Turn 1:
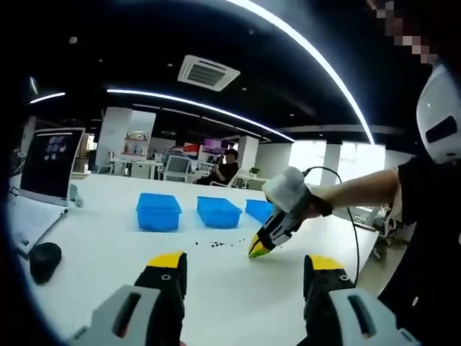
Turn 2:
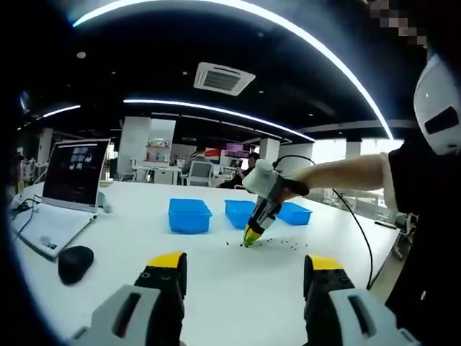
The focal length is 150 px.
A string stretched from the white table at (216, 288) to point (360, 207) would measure 235 cm.
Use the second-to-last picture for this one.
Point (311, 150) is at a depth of 468 cm.
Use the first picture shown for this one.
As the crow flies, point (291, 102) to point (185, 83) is 229 cm.
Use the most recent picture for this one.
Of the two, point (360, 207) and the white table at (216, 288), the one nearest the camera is the white table at (216, 288).
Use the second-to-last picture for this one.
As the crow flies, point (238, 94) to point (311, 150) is 314 cm.
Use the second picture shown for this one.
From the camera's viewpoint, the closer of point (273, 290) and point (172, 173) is point (273, 290).
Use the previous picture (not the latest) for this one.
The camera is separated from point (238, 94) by 285 cm.
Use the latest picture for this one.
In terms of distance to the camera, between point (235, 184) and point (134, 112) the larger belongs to point (134, 112).
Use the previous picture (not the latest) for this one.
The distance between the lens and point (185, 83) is 248 cm.
